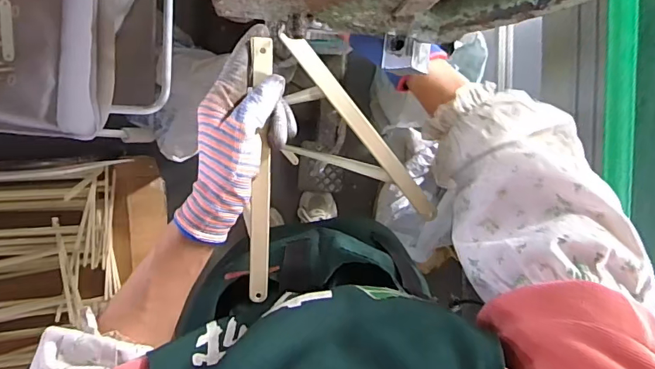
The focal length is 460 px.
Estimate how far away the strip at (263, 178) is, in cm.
41.1
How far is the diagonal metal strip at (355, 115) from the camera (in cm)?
41.7
